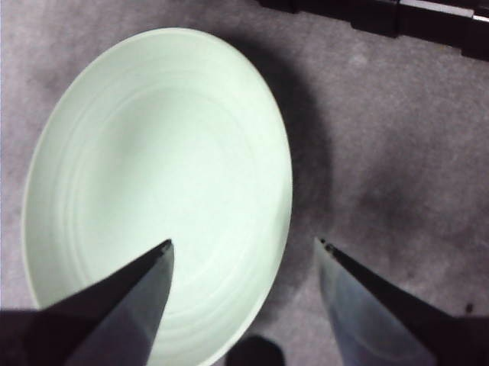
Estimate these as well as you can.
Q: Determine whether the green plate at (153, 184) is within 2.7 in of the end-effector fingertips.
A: No.
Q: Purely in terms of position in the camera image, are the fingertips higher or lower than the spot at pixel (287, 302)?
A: Higher.
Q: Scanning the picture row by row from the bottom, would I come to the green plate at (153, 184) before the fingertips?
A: No.
